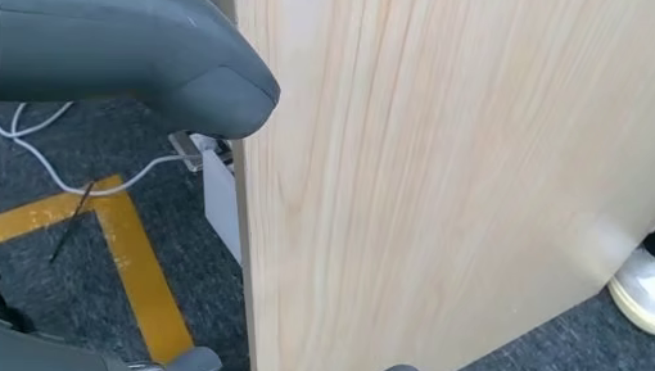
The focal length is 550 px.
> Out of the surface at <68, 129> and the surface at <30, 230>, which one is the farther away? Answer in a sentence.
Of the surface at <68, 129> and the surface at <30, 230>, the more remote from the camera is the surface at <68, 129>.
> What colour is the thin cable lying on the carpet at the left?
White
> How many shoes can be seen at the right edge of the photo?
One
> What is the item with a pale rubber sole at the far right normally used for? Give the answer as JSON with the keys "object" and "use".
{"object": "shoe", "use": "worn on the foot to protect it while walking"}
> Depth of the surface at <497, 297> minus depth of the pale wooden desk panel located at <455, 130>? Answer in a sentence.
The surface at <497, 297> sits deeper in the scene than the pale wooden desk panel located at <455, 130>, by 26.4 cm.
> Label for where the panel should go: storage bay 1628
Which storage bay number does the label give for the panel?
The label says the panel should go in storage bay 1628.
